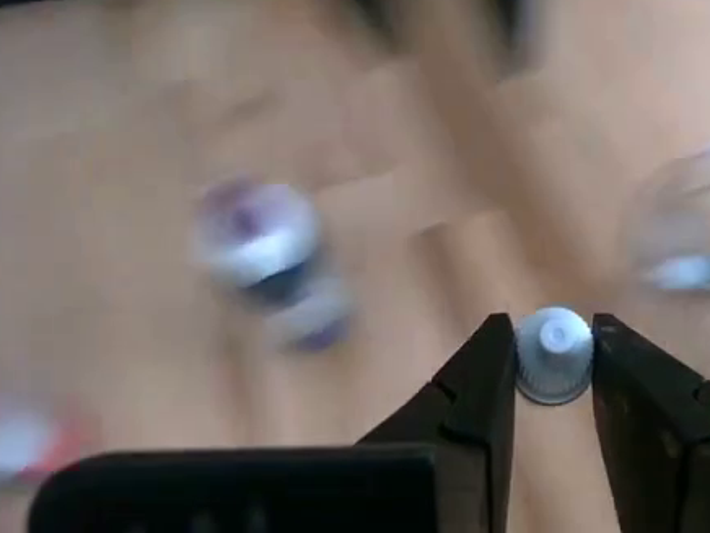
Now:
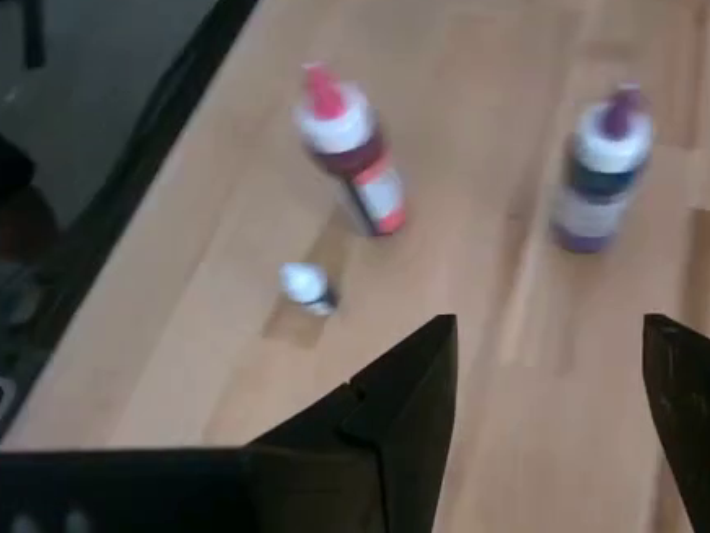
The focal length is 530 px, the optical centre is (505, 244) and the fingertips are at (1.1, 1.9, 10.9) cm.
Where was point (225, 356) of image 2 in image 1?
out of view
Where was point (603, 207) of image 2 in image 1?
[310, 300]
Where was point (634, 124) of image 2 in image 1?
[272, 208]
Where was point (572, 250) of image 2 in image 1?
[314, 349]
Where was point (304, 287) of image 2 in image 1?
out of view
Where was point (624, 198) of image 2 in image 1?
[324, 278]
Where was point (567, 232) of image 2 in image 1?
[294, 338]
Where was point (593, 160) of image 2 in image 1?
[250, 272]
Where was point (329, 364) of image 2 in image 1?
out of view
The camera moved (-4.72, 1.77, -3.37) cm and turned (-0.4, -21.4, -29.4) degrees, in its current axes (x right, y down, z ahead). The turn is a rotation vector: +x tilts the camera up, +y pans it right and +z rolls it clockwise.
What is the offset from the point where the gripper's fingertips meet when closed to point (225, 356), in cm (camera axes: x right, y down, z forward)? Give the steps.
Match in image 1: out of view, so can't triangulate
Depth by eye ~ 27.4 cm
Right of the camera = (x - centre x) * depth / focal length = (225 - 505) * 27.4 / 530 = -14.5 cm
Down from the camera = (y - centre y) * depth / focal length = (356 - 244) * 27.4 / 530 = 5.8 cm
Offset = (right, down, depth) - fingertips = (-14.5, 5.8, 27.4) - (1.1, 1.9, 10.9) = (-15.6, 3.9, 16.5) cm
Between the fingers? no
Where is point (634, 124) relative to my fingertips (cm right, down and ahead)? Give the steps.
Match in image 1: (272, 208)
Lens distortion: small
With the camera's turn undone = (272, 208) rotated by (0.4, 21.4, 29.4) degrees = (519, 153)
Shift in x = 519 - 634 = -115 px
Pixels from centre = 519 - 505 = 14 px
Depth = (focal length * move right - pixels from centre * move ahead) / shift = (530 * (-4.72) - 14 * (-3.37)) / (-115) = (-2501.6 - (-47.18)) / (-115) = -2454.42 / (-115) = 21.3 cm
Right of the camera = (x - centre x) * depth / focal length = (634 - 505) * 21.3 / 530 = 5.2 cm
Down from the camera = (y - centre y) * depth / focal length = (124 - 244) * 21.3 / 530 = -4.8 cm
Offset = (right, down, depth) - fingertips = (5.2, -4.8, 21.3) - (1.1, 1.9, 10.9) = (4.1, -6.7, 10.4) cm
Between the fingers? no
